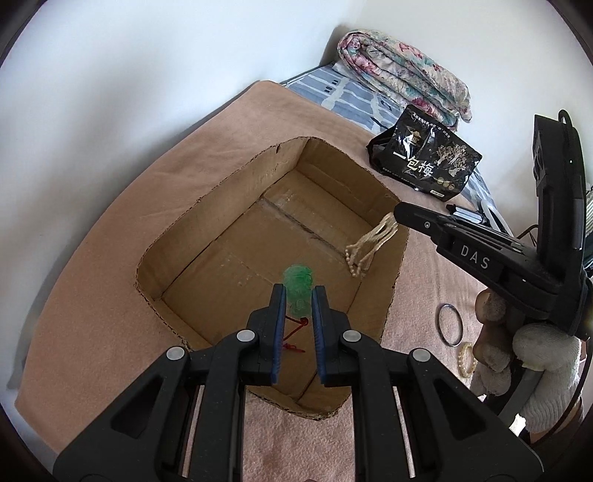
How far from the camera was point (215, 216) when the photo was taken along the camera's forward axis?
0.198 m

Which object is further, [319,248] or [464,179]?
[464,179]

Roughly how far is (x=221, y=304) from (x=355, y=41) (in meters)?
1.102

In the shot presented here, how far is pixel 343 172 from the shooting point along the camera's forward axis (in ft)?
0.939

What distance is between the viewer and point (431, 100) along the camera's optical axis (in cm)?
83.0

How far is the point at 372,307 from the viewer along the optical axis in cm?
19.7

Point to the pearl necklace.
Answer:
(367, 245)

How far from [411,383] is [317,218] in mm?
233

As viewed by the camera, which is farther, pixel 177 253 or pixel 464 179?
pixel 464 179

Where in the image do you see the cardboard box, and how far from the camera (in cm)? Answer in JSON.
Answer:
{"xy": [208, 208], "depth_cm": 18.2}

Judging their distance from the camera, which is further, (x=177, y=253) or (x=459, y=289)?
(x=459, y=289)

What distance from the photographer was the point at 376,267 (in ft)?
0.813

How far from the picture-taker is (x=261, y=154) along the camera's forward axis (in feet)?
0.726

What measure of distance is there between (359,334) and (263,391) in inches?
3.75

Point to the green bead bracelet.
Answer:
(297, 287)

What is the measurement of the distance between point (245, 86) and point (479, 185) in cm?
101.6

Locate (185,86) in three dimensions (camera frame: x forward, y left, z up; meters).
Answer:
(0.246, 0.157, 0.208)

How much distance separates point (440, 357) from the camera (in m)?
0.231

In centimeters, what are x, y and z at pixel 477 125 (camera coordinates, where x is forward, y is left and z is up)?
(111.6, -129.7, 77.6)

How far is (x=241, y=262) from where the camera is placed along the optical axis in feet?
0.712
